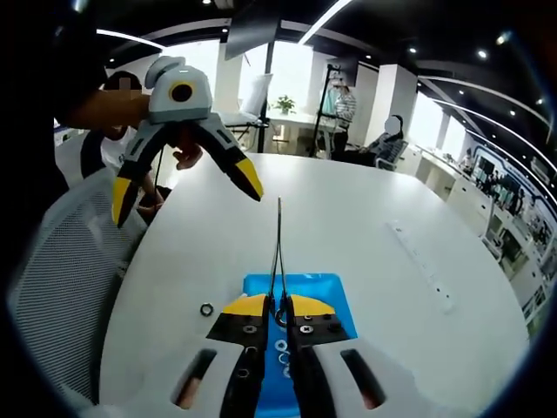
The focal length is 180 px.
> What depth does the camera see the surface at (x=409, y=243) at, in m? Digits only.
0.376
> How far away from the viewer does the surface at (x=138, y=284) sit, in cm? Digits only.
20.7
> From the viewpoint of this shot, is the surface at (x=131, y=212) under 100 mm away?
no
